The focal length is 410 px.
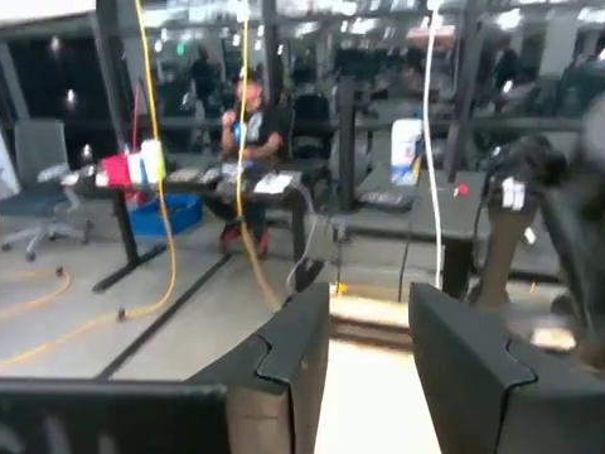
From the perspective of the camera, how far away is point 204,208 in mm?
4010

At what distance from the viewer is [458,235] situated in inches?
43.30

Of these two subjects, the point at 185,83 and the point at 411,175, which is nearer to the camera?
the point at 411,175

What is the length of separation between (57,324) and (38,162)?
5.664ft

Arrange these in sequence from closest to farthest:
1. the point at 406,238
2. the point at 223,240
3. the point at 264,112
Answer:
the point at 406,238, the point at 264,112, the point at 223,240

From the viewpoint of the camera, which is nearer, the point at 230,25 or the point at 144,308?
the point at 144,308

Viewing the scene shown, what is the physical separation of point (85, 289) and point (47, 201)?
43.06 inches

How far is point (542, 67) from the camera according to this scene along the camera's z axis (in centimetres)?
316.1

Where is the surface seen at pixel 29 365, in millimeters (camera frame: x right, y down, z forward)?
(-1489, 755, 2274)

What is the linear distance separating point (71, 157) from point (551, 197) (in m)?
4.537

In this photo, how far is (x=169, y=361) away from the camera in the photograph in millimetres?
2225

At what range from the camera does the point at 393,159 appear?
152.6 centimetres

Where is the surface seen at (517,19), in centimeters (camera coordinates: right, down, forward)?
(166.9, -161.0, 307.9)

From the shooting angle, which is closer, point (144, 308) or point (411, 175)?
point (411, 175)

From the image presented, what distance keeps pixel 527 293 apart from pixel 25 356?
8.442ft

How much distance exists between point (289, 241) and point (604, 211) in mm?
3166

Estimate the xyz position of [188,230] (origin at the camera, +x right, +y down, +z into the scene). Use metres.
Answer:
(-1.065, 0.030, 3.882)

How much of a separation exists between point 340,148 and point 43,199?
3.340 metres

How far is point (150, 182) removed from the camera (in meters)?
2.448

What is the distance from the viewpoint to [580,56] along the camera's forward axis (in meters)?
3.054

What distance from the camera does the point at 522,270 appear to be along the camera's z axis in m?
1.070

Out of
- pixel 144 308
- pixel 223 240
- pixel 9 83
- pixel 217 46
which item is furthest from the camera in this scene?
pixel 9 83

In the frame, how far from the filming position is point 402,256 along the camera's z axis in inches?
49.49
